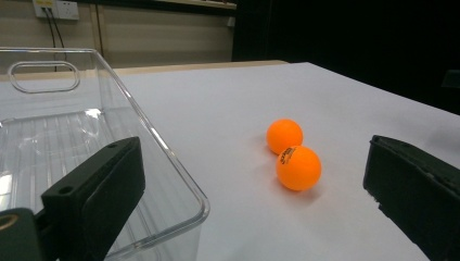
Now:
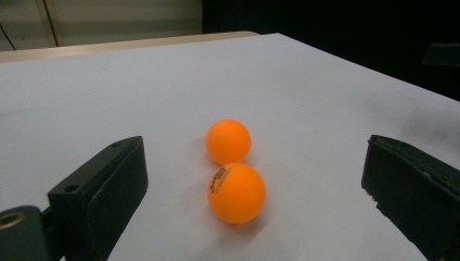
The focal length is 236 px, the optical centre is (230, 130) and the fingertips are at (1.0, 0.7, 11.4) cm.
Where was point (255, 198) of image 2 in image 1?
[314, 171]
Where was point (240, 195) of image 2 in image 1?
[304, 165]
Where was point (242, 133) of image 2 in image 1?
[297, 128]
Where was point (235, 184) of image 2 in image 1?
[301, 157]
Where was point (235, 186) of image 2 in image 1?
[301, 159]
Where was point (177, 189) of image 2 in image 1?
[248, 168]
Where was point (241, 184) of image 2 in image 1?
[304, 158]
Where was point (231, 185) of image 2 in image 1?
[297, 157]
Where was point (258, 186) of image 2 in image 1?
[316, 163]
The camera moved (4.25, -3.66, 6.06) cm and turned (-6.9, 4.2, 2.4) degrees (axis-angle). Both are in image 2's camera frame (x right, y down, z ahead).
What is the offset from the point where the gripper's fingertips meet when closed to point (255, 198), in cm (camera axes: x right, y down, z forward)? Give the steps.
Same point in image 1: (314, 171)
Lens distortion: small
Without the rotation = (314, 171) rotated by (6.9, -4.2, -2.4) degrees = (295, 139)
Parallax in y = 139 - 198 = -59 px
Pixels from centre = 139 - 130 = 9 px
Depth = (focal length * move down - pixels from centre * move ahead) / parallax = (236 * (-3.66) - 9 * 6.06) / (-59) = (-863.76 - 54.54) / (-59) = -918.3 / (-59) = 15.6 cm
Right of the camera = (x - centre x) * depth / focal length = (255 - 230) * 15.6 / 236 = 1.7 cm
Down from the camera = (y - centre y) * depth / focal length = (198 - 130) * 15.6 / 236 = 4.5 cm
From the fingertips = (right, down, depth) - fingertips = (1.7, 4.5, 15.6) - (1.0, 0.7, 11.4) = (0.7, 3.8, 4.2) cm
Would the fingertips close on that exact spot? no
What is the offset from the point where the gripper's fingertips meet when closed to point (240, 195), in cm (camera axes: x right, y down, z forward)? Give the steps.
Same point in image 1: (304, 165)
Lens distortion: small
Without the rotation = (304, 165) rotated by (6.9, -4.2, -2.4) degrees = (286, 133)
Parallax in y = 133 - 195 = -62 px
Pixels from centre = 133 - 130 = 3 px
Depth = (focal length * move down - pixels from centre * move ahead) / parallax = (236 * (-3.66) - 3 * 6.06) / (-62) = (-863.76 - 18.18) / (-62) = -881.94 / (-62) = 14.2 cm
Right of the camera = (x - centre x) * depth / focal length = (240 - 230) * 14.2 / 236 = 0.6 cm
Down from the camera = (y - centre y) * depth / focal length = (195 - 130) * 14.2 / 236 = 3.9 cm
From the fingertips = (right, down, depth) - fingertips = (0.6, 3.9, 14.2) - (1.0, 0.7, 11.4) = (-0.4, 3.2, 2.8) cm
Would the fingertips close on that exact spot? no
